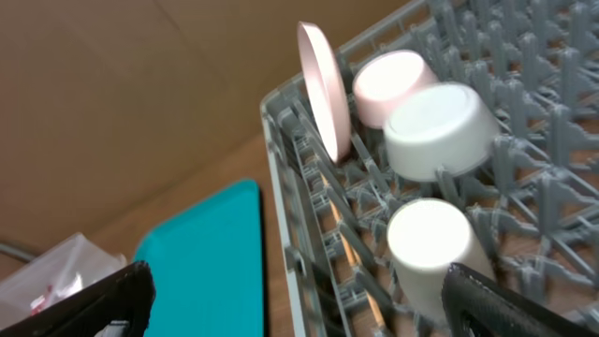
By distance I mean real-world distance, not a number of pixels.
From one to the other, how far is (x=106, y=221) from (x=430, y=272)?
858mm

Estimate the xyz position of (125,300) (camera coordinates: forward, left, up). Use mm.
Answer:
(81, 46, -36)

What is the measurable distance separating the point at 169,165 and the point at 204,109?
17.8 cm

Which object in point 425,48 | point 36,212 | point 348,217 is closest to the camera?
point 348,217

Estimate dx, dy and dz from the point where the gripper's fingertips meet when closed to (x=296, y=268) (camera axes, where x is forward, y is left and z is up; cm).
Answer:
(20.2, 0.0, -6.4)

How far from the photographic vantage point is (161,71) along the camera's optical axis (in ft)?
1.902

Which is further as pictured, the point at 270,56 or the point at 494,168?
the point at 270,56

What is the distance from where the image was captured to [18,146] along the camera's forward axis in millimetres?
639

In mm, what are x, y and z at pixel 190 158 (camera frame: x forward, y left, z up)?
(717, 251, 20)

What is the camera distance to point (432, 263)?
0.199 metres

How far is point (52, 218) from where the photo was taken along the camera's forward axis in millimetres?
780

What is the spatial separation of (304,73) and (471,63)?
25.2cm

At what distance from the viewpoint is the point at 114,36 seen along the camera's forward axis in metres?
0.531

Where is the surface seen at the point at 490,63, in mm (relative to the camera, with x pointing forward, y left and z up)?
(428, -276, 148)

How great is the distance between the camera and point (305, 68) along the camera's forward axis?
47.6 centimetres

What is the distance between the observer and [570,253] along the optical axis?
0.807 feet

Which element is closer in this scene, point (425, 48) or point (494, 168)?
point (494, 168)

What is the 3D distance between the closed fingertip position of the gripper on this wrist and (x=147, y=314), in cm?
4.7

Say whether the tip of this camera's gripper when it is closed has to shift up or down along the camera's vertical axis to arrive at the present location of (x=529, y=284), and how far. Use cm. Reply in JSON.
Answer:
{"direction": "down", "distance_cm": 4.1}

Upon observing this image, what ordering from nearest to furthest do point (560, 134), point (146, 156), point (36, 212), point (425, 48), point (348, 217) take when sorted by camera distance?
point (560, 134) → point (348, 217) → point (425, 48) → point (146, 156) → point (36, 212)

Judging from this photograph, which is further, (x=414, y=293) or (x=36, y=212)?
(x=36, y=212)

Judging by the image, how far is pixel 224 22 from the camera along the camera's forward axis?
54.2 centimetres

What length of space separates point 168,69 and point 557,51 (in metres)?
0.609

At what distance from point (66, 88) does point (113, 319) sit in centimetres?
66.3

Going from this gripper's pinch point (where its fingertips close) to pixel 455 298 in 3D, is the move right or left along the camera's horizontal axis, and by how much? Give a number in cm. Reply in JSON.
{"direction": "right", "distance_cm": 4.6}

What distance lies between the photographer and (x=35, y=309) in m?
0.654

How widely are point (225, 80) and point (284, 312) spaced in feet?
1.458
